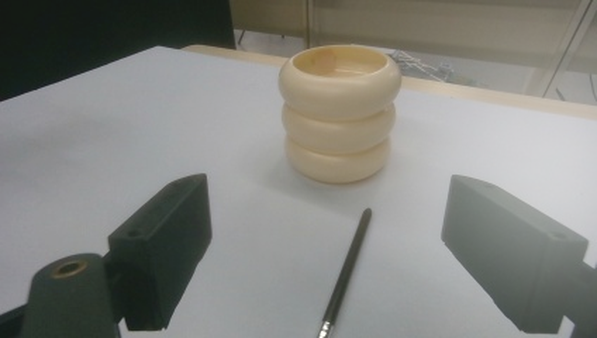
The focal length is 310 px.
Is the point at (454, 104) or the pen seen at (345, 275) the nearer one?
The pen seen at (345, 275).
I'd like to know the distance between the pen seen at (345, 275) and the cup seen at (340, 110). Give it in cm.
About 11.8 centimetres.
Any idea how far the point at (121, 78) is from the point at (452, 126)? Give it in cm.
About 52.2 centimetres.
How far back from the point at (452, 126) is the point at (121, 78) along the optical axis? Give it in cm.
About 16.9 centimetres.
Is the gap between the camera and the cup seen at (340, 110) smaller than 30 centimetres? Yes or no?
Yes.
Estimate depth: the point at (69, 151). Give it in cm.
About 35.2 centimetres.
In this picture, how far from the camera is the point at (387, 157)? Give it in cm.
About 28.2 centimetres.
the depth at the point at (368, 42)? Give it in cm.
About 164.9 centimetres.
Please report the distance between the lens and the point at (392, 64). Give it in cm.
About 24.4 centimetres.
